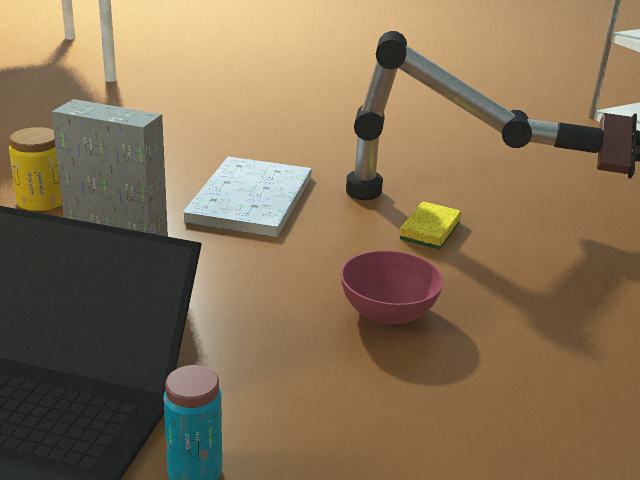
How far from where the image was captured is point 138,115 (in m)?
1.29

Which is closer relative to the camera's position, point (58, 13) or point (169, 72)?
point (169, 72)

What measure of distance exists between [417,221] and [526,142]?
0.24m

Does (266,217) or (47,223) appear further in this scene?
(266,217)

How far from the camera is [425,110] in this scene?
1993 mm

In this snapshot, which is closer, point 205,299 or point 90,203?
point 205,299

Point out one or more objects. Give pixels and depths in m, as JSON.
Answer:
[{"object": "jar", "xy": [193, 424], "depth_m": 0.874}, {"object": "sponge", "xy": [430, 225], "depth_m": 1.439}]

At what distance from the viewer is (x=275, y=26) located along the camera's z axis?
2.56 metres

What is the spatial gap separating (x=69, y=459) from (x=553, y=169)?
116.1 cm

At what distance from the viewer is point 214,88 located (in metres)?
2.06

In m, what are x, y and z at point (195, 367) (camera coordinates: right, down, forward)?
(-0.133, 0.136, 0.903)

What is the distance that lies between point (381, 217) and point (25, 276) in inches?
25.69

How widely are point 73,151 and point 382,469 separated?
0.70m

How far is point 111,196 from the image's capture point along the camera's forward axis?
1.33m

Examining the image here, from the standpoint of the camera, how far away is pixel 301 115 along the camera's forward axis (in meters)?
1.93

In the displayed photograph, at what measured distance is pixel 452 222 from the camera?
1.45 m

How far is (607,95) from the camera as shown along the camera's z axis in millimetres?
2150

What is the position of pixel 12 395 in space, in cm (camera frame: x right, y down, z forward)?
(-37.5, 19.0, 102.9)
